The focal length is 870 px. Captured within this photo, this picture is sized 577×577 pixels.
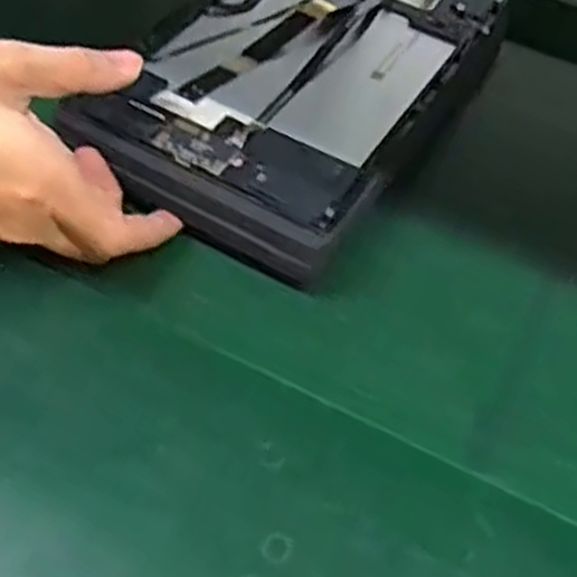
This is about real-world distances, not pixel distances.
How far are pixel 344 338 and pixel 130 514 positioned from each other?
0.400 ft

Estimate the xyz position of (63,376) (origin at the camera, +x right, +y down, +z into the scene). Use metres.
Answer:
(-0.095, 0.037, 0.370)

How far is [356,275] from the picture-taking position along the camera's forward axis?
0.42 meters

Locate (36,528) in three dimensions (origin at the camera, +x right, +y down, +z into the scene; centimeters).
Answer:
(-9.4, 9.0, 33.1)

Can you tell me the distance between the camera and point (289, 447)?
35.2cm

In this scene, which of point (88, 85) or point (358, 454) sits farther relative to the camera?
point (88, 85)

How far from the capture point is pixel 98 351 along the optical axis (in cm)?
37.9

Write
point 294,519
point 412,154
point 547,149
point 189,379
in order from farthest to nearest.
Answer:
point 547,149
point 412,154
point 189,379
point 294,519

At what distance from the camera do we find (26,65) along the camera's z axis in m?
0.37

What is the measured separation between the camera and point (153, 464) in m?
0.35

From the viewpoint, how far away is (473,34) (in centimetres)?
49.6

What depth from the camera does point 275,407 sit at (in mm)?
363

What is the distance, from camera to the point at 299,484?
0.34 m

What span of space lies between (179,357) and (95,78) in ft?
0.43

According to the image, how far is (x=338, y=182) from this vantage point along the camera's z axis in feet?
1.32

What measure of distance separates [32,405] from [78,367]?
0.082ft

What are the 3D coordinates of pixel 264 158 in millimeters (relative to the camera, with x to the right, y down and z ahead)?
(-11, -62, 411)

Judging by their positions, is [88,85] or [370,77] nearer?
[88,85]

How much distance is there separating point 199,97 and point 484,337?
7.24 inches

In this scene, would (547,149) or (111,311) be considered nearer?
(111,311)

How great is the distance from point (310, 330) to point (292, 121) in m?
0.11

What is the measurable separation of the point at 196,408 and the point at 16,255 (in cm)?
11.7

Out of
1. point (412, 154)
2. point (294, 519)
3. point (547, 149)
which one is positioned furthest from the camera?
point (547, 149)
